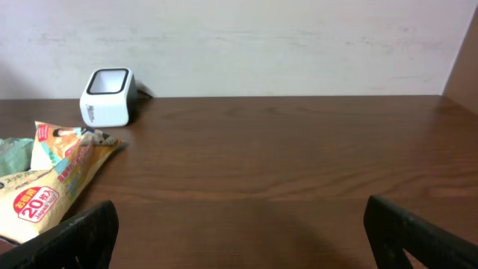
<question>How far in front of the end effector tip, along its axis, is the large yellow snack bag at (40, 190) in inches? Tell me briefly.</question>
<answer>Around 5.5 inches to go.</answer>
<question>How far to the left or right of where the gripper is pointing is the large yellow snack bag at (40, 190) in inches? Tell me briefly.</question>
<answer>Probably 8.5 inches to the left.</answer>
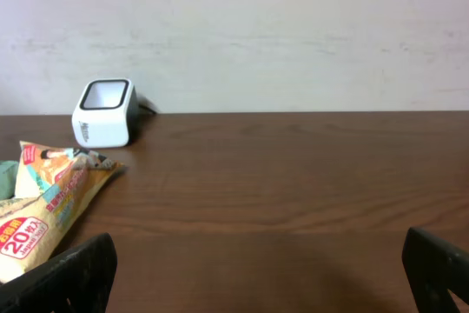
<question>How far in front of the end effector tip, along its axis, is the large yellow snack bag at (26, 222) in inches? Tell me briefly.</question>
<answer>Around 5.5 inches to go.</answer>
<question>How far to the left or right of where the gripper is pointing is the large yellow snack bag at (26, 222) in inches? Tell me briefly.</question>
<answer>Probably 8.5 inches to the left.</answer>
